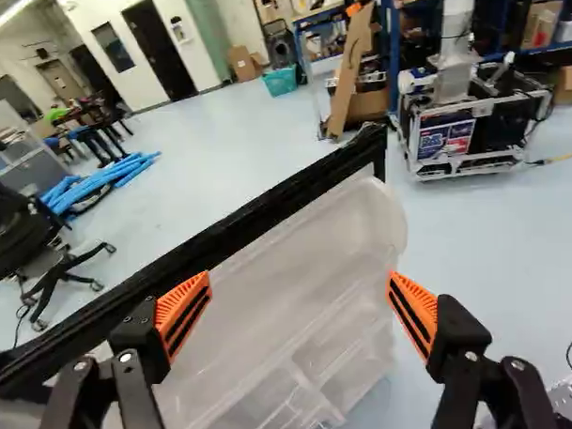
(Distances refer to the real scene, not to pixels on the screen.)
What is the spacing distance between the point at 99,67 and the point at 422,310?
330.60 inches

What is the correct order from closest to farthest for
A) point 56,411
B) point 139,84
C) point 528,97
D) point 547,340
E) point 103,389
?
1. point 56,411
2. point 103,389
3. point 547,340
4. point 528,97
5. point 139,84

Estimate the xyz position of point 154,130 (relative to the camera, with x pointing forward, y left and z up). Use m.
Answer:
(4.521, 2.522, 1.599)

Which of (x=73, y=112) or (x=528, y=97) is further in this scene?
(x=73, y=112)

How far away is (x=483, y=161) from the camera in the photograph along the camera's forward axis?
117.9 centimetres

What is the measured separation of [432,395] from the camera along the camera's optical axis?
59.8 centimetres

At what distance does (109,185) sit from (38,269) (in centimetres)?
153.6

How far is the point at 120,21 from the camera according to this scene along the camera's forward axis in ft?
17.031

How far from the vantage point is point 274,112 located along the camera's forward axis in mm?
3252

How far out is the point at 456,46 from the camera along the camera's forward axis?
1030 millimetres

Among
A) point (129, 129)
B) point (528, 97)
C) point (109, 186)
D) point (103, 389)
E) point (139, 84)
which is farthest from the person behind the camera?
point (139, 84)

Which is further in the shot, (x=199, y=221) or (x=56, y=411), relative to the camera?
(x=199, y=221)

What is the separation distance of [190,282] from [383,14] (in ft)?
8.451

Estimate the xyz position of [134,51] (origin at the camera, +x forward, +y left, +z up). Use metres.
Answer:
(5.541, 3.528, 3.815)

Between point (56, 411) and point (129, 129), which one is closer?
point (56, 411)

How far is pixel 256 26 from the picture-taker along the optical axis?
17.473 ft

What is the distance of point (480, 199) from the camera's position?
1.131 m

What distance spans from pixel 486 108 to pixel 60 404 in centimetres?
149.8

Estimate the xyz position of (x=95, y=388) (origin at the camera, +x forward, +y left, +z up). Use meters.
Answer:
(0.099, 0.087, -0.080)

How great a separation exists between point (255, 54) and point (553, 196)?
6260 millimetres

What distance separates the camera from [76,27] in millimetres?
5348

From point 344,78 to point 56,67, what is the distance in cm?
778.5

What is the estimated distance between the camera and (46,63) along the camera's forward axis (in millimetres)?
5634
